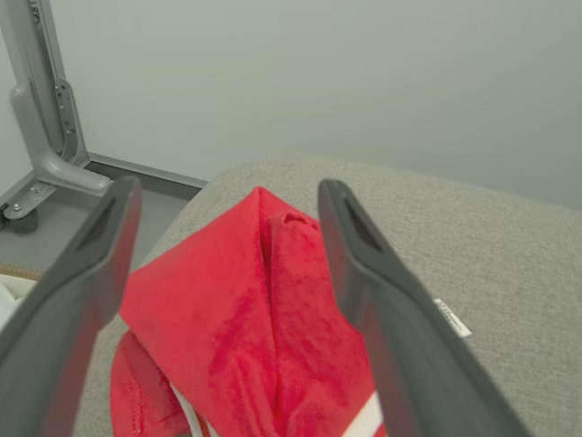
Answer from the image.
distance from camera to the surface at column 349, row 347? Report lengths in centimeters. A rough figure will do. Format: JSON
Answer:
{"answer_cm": 19}
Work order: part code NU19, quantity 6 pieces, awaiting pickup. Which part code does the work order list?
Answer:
Part code NU19
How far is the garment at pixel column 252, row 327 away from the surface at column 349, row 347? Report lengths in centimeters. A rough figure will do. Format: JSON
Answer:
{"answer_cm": 4}
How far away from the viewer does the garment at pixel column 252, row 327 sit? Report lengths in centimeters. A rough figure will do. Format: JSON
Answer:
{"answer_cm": 19}
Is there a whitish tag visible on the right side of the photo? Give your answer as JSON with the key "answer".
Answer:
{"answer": "yes"}
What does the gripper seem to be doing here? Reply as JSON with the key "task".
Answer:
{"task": "reaching to pick up a piece of red fabric"}
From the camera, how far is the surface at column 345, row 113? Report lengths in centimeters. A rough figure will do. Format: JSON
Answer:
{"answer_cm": 66}
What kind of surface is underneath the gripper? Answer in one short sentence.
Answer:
It is a grey, fabric-covered surface that looks like padded furniture.
